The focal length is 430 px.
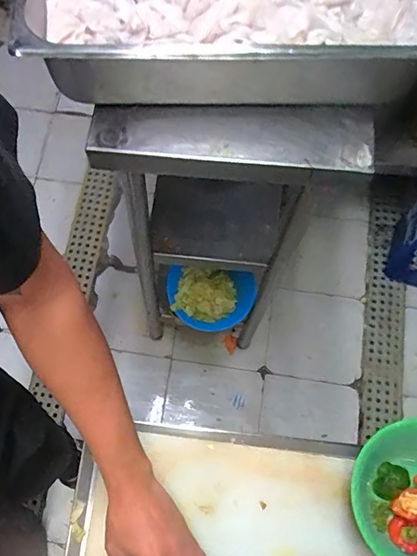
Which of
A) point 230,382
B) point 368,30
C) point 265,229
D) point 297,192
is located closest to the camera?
point 368,30

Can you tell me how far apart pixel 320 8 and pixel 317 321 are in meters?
0.960

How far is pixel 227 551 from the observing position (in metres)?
0.450

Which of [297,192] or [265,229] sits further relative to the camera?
[265,229]

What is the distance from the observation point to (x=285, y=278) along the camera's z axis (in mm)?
1524

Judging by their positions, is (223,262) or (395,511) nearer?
(395,511)

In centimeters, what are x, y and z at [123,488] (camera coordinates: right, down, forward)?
(-8.8, 22.0, 40.9)

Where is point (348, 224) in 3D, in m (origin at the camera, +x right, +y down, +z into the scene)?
(0.453, -0.151, 1.541)

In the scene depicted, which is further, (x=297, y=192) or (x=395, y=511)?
(x=297, y=192)

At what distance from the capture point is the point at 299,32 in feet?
2.070

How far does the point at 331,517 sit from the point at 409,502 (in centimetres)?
8.8

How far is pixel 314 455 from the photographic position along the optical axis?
514 mm

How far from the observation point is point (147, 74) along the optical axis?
58.2 cm

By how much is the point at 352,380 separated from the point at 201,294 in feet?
1.918

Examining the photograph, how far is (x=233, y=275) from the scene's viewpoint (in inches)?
43.78

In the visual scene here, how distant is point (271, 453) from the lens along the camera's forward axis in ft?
1.679

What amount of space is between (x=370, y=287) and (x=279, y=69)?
3.474ft

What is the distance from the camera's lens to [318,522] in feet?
1.530

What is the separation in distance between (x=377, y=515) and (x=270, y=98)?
1.718 feet

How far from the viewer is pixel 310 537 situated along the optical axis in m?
0.458

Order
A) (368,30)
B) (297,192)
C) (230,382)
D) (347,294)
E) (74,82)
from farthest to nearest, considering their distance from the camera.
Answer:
1. (347,294)
2. (230,382)
3. (297,192)
4. (368,30)
5. (74,82)

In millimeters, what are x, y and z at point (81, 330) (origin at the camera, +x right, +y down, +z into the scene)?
(-117, 51, 385)

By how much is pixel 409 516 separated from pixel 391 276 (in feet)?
3.697
